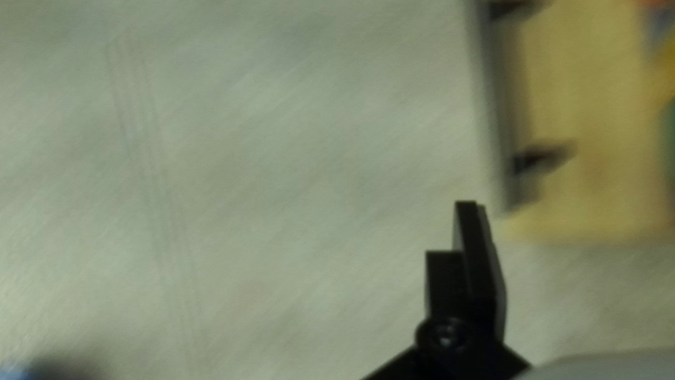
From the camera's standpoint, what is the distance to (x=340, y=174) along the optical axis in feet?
1.132

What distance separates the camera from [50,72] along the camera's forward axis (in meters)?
0.325

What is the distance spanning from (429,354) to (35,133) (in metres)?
0.280

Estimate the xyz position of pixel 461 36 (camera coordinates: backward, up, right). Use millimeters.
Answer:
(-365, 92, 75)

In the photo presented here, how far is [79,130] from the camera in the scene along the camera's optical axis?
0.325m

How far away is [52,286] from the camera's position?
1.033 feet

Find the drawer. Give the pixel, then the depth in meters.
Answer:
(596, 69), 0.240 meters

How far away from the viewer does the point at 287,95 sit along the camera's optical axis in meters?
0.344

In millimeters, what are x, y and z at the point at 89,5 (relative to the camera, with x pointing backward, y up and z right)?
(-332, 94, -126)

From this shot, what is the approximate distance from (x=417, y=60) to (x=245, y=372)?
0.200 meters

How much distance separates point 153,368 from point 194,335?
0.081 ft

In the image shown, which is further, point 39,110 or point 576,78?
point 39,110

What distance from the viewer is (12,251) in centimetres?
31.3

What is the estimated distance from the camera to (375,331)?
341 millimetres

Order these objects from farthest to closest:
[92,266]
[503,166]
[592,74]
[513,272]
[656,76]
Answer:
[513,272], [92,266], [503,166], [592,74], [656,76]

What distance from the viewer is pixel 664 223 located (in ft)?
0.699

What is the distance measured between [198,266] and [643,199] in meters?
0.219

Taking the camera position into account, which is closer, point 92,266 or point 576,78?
point 576,78
